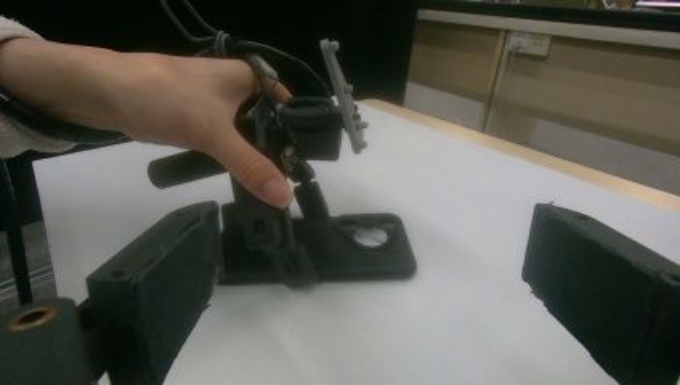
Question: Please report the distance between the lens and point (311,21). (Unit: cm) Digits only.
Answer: 142.0

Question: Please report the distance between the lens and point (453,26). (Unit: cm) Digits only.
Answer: 171.7

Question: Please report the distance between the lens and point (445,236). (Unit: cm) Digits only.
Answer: 31.8

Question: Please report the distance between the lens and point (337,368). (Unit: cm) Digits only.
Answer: 20.8

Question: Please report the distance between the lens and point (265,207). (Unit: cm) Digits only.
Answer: 21.1

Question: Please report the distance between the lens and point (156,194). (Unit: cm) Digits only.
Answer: 36.9

